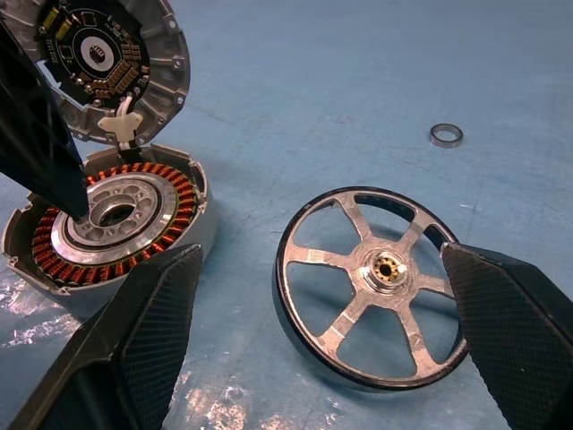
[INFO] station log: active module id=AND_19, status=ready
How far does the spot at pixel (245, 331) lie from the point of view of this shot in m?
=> 0.170
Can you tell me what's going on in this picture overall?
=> Parts of a disassembled electric motor are laid out on a worn blue surface. An opened housing with copper windings is on the left, a spoked wheel-like part is near the middle, and a small metal ring lies farther back. Dark gripper fingers reach in from the edges of the view.
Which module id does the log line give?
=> AND_19
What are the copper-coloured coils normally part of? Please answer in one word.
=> Motor
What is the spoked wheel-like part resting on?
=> The spoked part is resting on a blue surface.
